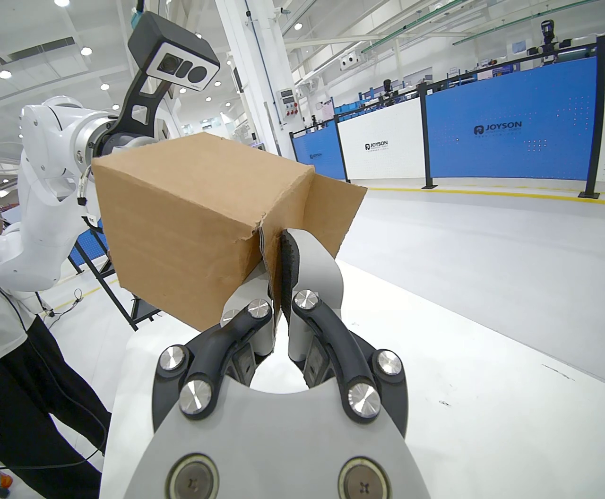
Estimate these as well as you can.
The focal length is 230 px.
Tell me the distance from the camera to the spot at pixel (352, 80). In m, please. Use a full sentence. From the lens, the spot at pixel (352, 80) is about 4.68 meters away.
Where along the depth axis is the spot at pixel (343, 260), counting from the camera, in m? Use a full sentence. The spot at pixel (343, 260) lies at roughly 2.03 meters from the camera.
Going by depth from the camera, is the spot at pixel (525, 177) the nearer one relative to the spot at pixel (99, 155)? (yes/no) no
Tell me the distance from the camera to the spot at pixel (251, 31). In m, please. Use a full sentence. The photo places the spot at pixel (251, 31) at a depth of 3.52 meters.
